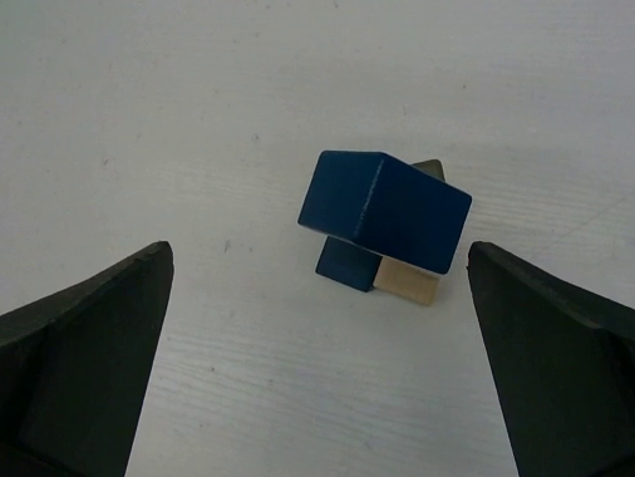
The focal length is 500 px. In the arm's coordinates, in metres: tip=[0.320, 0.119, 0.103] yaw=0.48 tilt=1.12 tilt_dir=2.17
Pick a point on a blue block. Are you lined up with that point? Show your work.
Blue block: pixel (369, 200)
Spot straight below the gripper: (373, 264)
Gap right in the picture ≈ 0.014 m
Gap up in the picture ≈ 0.013 m
Picture right, in the arm's axes = (cos(yaw), sin(yaw)) = (cos(0.48), sin(0.48)) = (0.887, 0.462)
Picture up, in the arm's axes = (-sin(yaw), cos(yaw)) = (-0.462, 0.887)
Move = gap right · picture right + gap up · picture up = 0.014 · (0.887, 0.462) + 0.013 · (-0.462, 0.887) = (0.006, 0.018) m
New position = tip + move = (0.320, 0.119) + (0.006, 0.018) = (0.326, 0.137) m
Distance to move = √(0.006² + 0.018²) = 0.019 m
Lined up (within 0.02 m)? 0.019 < 0.02, so yes
